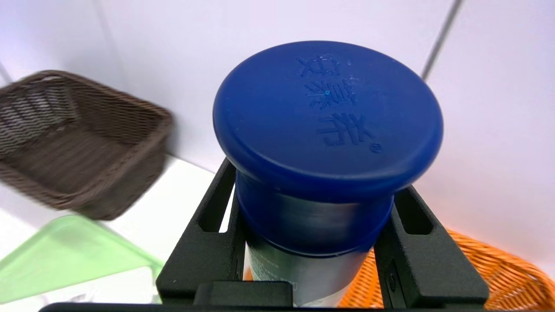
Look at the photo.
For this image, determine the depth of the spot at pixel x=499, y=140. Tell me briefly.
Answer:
Its depth is about 25.6 centimeters.
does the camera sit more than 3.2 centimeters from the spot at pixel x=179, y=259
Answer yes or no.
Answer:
Yes
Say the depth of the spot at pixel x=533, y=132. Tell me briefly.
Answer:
It's about 24.1 centimeters away.
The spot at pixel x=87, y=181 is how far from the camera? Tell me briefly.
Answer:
The spot at pixel x=87, y=181 sits about 44.9 centimeters away.
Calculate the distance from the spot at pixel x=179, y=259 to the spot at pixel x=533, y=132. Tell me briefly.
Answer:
The distance is about 30.2 centimeters.
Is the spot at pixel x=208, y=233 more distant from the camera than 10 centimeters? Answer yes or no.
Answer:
No
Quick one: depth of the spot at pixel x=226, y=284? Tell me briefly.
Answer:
6.0 centimeters.
